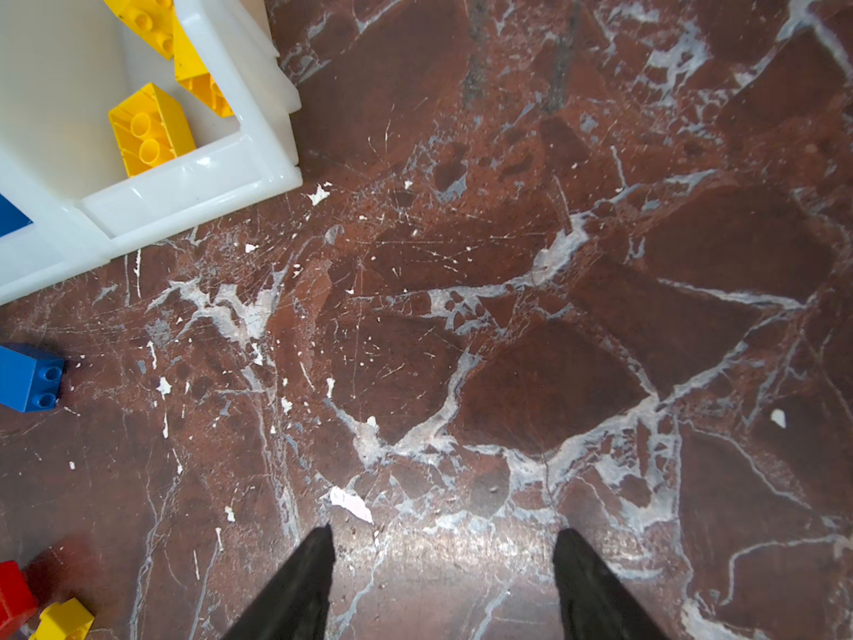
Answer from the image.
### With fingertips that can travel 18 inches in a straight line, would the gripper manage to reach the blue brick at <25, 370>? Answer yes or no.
yes

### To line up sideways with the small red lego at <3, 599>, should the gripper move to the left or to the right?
left

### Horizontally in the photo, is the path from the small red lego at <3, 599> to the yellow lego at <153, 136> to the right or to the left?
right

